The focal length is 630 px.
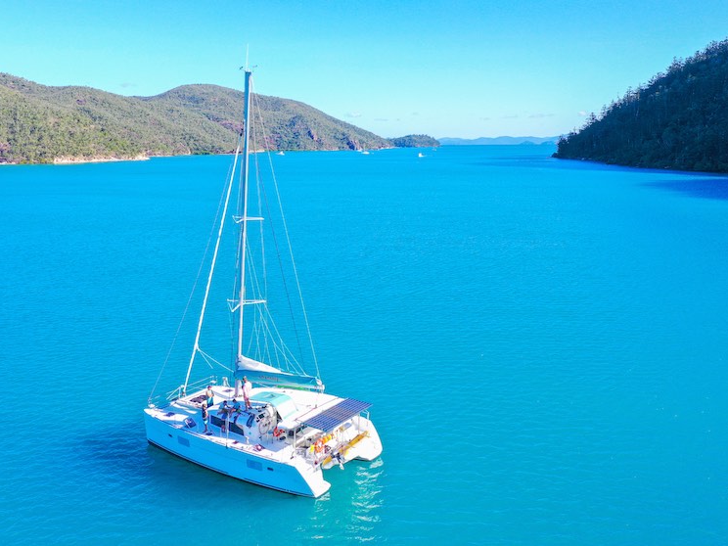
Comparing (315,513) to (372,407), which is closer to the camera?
(315,513)

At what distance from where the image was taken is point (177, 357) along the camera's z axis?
40.1 m

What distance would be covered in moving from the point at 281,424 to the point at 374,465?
4807mm

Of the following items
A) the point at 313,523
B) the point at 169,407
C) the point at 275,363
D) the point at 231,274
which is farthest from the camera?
the point at 231,274

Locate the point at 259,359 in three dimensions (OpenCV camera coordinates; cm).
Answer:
(-656, 544, 3962)

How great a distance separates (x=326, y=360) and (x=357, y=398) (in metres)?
5.83

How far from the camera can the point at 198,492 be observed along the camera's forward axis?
25.6 metres

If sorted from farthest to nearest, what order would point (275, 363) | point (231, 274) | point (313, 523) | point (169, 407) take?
point (231, 274) > point (275, 363) > point (169, 407) > point (313, 523)

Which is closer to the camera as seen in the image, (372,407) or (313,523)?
(313,523)

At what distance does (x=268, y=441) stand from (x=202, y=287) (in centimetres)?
3315

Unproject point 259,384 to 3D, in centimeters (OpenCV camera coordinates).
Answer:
(-530, 564, 3203)

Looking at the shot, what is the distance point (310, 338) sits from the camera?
143 ft

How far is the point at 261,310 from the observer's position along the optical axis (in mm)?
49143

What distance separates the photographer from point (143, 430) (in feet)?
100

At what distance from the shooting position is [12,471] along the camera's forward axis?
27052 mm

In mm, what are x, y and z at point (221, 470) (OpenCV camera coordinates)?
(-5959, 8240, 26320)

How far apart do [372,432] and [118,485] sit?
10879 mm

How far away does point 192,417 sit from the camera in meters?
27.9

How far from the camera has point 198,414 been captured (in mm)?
27855

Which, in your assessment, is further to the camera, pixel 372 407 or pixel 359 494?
pixel 372 407

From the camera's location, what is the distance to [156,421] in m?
27.8

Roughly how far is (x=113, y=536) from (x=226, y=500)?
4.32 m

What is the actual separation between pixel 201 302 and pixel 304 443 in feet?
94.0
